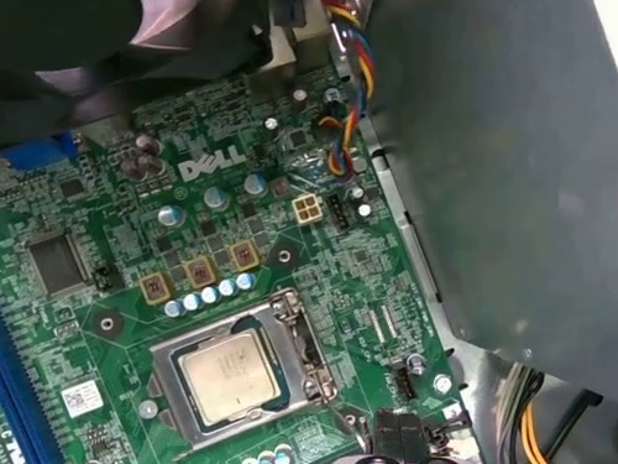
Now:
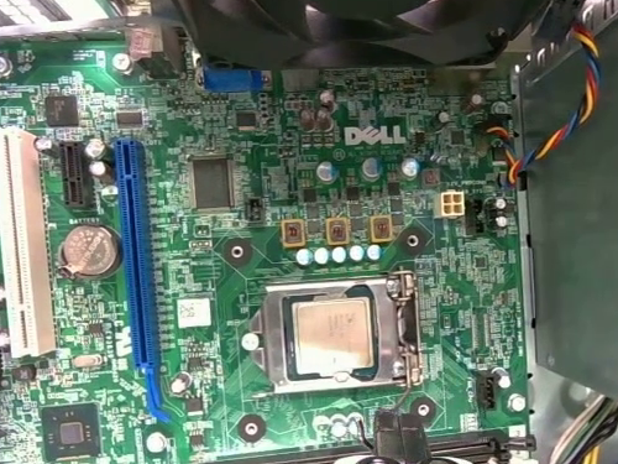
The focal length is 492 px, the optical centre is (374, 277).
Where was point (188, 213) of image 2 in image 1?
[43, 301]
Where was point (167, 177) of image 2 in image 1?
[8, 271]
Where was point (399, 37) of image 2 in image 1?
[161, 65]
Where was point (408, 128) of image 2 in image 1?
[244, 144]
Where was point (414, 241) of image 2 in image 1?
[286, 256]
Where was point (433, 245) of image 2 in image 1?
[307, 254]
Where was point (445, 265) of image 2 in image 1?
[326, 270]
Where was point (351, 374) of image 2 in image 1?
[262, 408]
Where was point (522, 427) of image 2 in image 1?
[456, 406]
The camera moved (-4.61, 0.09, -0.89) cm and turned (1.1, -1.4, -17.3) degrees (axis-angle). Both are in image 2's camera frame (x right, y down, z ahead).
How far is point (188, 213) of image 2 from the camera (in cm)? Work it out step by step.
Same point in image 1: (43, 301)
Lens distortion: small
Corrected for the turn = (43, 301) rotated by (-1.1, 1.4, 17.3) degrees = (67, 214)
Disparity in x = 67 − 188 = -121 px
Pixels from centre = 67 − 374 = -307 px
Depth = (focal length × move right − pixels from centre × move ahead) / disparity = (492 × (-4.61) − (-307) × (-0.89)) / (-121) = (-2268.12 − 273.23) / (-121) = -2541.35 / (-121) = 21.0 cm
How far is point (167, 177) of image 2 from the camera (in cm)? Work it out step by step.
Same point in image 1: (8, 271)
Lens distortion: too large to triangulate
Estimated depth ≈ 20.2 cm
